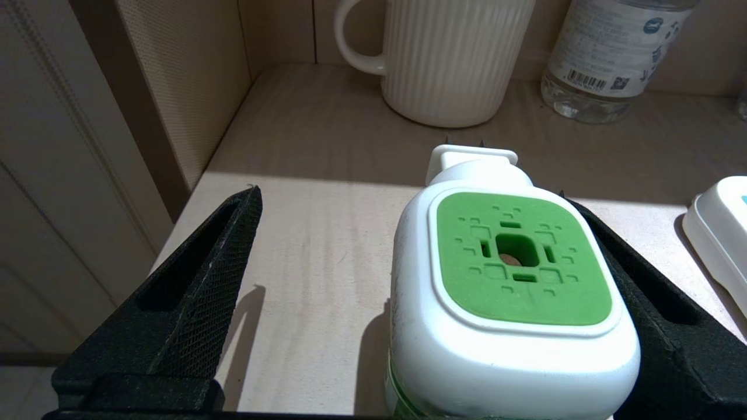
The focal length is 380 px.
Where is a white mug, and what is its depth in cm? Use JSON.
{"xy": [444, 63], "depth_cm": 22.5}
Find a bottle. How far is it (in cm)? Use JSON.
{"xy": [618, 32], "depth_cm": 22.7}
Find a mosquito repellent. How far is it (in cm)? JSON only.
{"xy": [515, 349], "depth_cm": 6.3}
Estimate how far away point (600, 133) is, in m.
0.27
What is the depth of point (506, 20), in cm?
21.1
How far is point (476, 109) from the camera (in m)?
0.25
